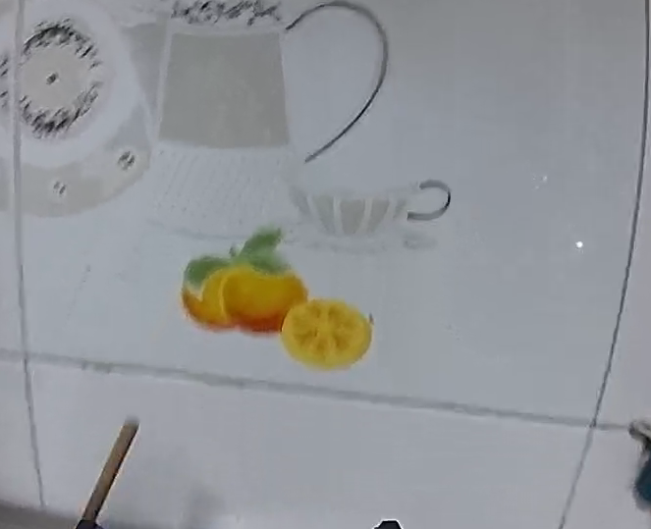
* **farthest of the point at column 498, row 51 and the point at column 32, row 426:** point at column 32, row 426
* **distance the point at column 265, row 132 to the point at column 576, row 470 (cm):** 24.7
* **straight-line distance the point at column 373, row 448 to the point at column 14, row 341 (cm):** 21.8
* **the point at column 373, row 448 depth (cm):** 31.6
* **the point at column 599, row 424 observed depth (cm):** 30.3
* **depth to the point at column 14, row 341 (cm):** 32.1
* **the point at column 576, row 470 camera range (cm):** 30.8
